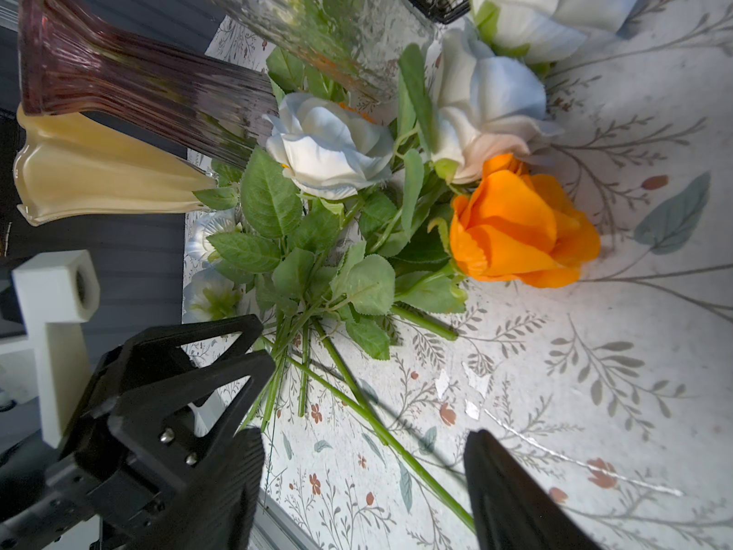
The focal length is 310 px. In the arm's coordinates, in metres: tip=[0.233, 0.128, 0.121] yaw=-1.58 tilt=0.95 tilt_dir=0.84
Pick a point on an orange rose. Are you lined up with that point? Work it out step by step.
Orange rose: at (521, 233)
Spot straight below the gripper: (516, 382)
Gap right in the image ≈ 0.024 m
Gap up in the image ≈ 0.067 m
Image right, in the arm's axes = (cos(yaw), sin(yaw)) = (cos(-1.58), sin(-1.58)) = (-0.009, -1.000)
Image up, in the arm's axes = (-sin(yaw), cos(yaw)) = (1.000, -0.009)
Move = gap right × image right + gap up × image up = 0.024 × (-0.009, -1.000) + 0.067 × (1.000, -0.009) = (0.067, -0.025) m
New position = tip + move = (0.233, 0.128) + (0.067, -0.025) = (0.300, 0.103) m
Distance to move = √(0.067² + (-0.025)²) = 0.072 m
Lined up (within 0.02 m)? 0.072 ≥ 0.02, so no
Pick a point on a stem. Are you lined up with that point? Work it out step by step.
Stem: at (405, 314)
Spot straight below the gripper: (516, 382)
Gap right in the image ≈ -0.074 m
Gap up in the image ≈ 0.033 m
Image right, in the arm's axes = (cos(yaw), sin(yaw)) = (cos(-1.58), sin(-1.58)) = (-0.009, -1.000)
Image up, in the arm's axes = (-sin(yaw), cos(yaw)) = (1.000, -0.009)
Move = gap right × image right + gap up × image up = -0.074 × (-0.009, -1.000) + 0.033 × (1.000, -0.009) = (0.034, 0.074) m
New position = tip + move = (0.233, 0.128) + (0.034, 0.074) = (0.267, 0.202) m
Distance to move = √(0.034² + 0.074²) = 0.081 m
Lined up (within 0.02 m)? 0.081 ≥ 0.02, so no
